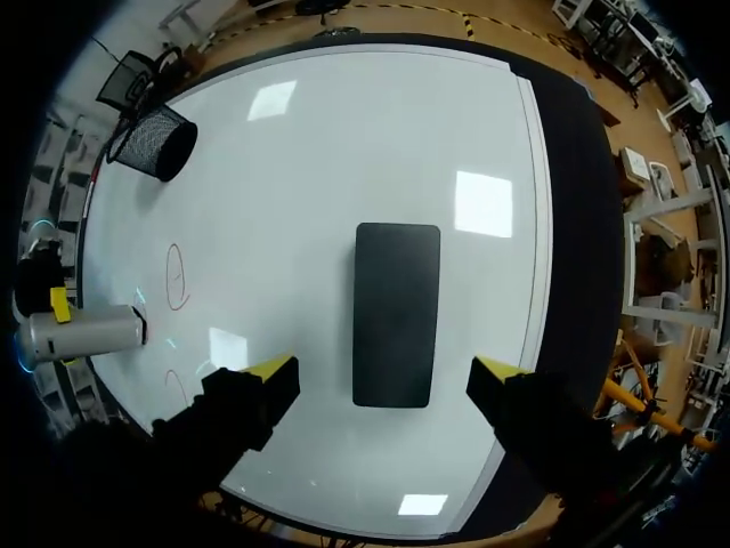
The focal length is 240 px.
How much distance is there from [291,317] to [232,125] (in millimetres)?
211

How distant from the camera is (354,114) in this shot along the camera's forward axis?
0.17 meters

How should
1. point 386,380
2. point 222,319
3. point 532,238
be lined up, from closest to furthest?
point 386,380 < point 532,238 < point 222,319

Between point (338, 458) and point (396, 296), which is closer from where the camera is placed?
point (396, 296)

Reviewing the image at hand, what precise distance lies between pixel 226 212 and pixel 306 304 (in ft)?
0.38

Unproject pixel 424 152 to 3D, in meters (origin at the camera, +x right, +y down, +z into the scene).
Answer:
(0.035, -0.094, 0.167)

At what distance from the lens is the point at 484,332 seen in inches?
6.40

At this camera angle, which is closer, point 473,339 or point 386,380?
point 386,380

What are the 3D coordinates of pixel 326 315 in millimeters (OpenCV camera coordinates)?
(-39, 30, 172)

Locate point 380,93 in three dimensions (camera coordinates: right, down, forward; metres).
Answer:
(0.001, -0.162, 0.170)

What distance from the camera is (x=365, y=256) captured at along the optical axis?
130mm

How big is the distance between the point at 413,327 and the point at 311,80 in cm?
24.3

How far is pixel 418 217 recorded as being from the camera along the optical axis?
0.17 metres

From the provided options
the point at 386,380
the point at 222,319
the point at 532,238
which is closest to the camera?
the point at 386,380

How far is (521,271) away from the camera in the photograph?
16.0 cm

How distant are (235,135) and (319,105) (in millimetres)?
93

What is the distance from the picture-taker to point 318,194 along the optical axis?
173mm

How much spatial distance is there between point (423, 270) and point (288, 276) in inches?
4.10

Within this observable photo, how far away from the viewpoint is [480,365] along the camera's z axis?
98mm

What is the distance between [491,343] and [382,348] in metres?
0.09

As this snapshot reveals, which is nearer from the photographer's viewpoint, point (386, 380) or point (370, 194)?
point (386, 380)

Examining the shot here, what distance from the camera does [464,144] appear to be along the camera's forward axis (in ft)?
0.54

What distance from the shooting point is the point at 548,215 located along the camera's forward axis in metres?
0.16
